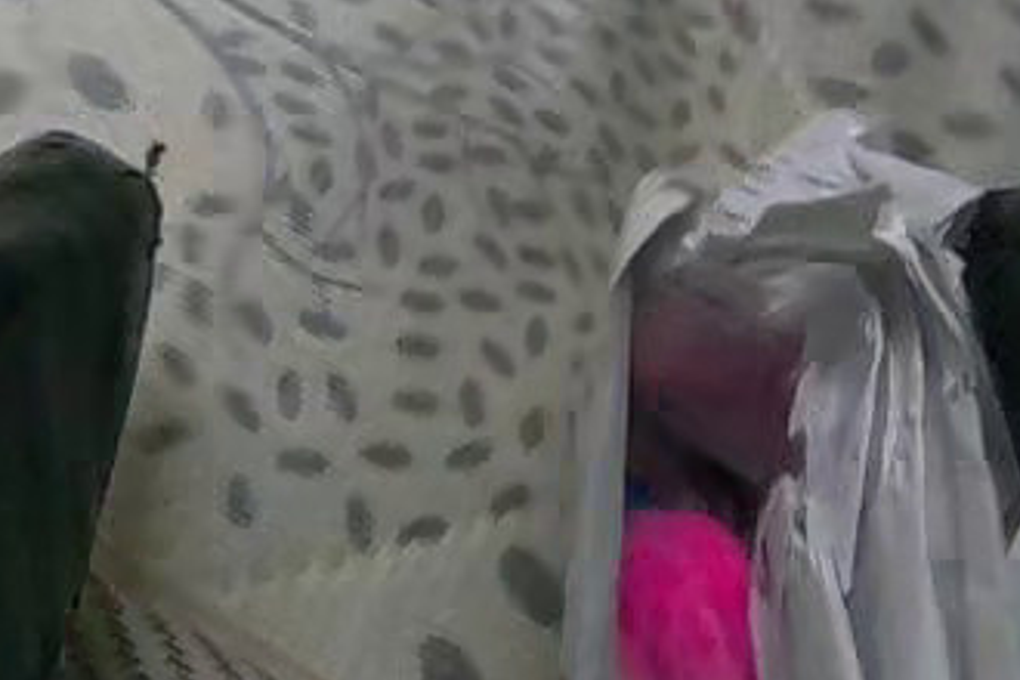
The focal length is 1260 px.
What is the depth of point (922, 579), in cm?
10.4
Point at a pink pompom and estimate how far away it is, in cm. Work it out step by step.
Location: (684, 567)
Edges: (620, 629), (746, 617)
Size in the image = √((746 - 620)² + (629 - 617)²) = 127 px
Physical size ≈ 1.1 cm
Depth = focal length · physical size / size in the image = 1260 · 1.1 / 127 = 10.9 cm
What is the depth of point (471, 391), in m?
0.132
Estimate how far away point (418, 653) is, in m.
0.115
